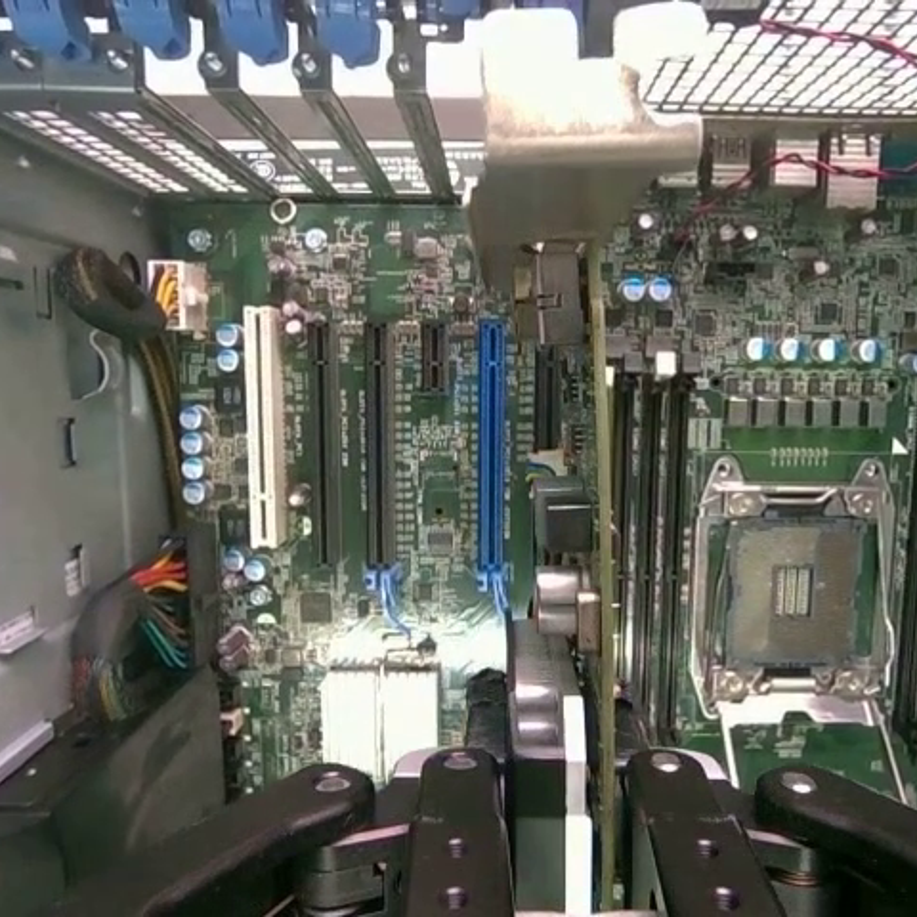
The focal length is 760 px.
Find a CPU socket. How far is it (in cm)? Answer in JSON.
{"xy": [791, 558], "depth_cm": 28.5}
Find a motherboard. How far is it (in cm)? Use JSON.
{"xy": [812, 362], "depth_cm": 27.7}
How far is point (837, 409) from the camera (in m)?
0.275
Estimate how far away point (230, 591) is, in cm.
28.1
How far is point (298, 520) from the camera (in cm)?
28.1
